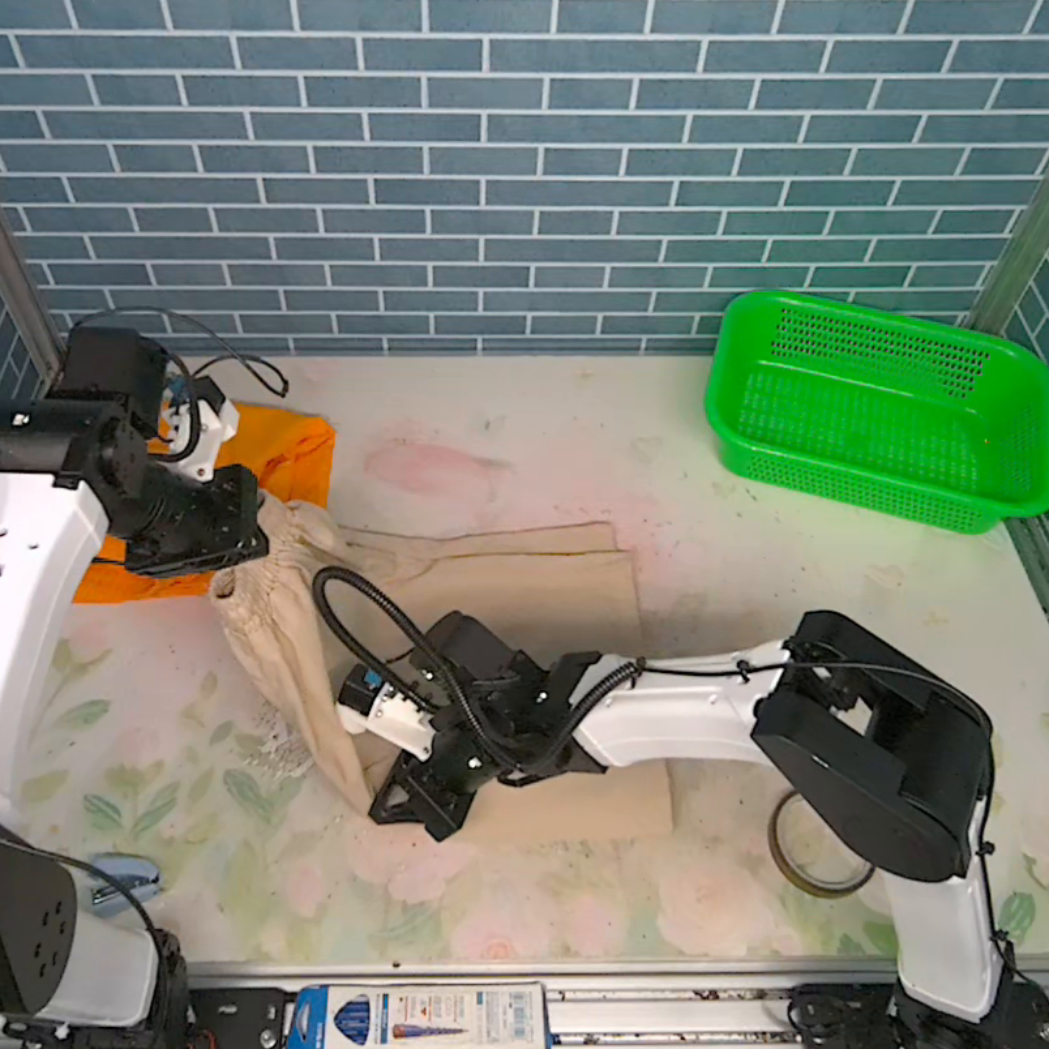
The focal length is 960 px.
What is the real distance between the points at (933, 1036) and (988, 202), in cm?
87.0
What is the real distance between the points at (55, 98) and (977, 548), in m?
1.11
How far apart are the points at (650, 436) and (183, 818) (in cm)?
66.0
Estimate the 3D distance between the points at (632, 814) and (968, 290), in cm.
79.1
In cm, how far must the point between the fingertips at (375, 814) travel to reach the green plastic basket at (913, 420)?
79.2
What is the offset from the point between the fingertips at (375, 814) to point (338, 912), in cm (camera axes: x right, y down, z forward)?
-2.7, 6.9, -3.8
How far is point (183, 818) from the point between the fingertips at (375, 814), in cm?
17.6
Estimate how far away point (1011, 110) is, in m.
1.02
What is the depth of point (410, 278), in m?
1.20
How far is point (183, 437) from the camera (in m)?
0.69
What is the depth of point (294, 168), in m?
1.08
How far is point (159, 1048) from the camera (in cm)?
68.6
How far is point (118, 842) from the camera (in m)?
0.86
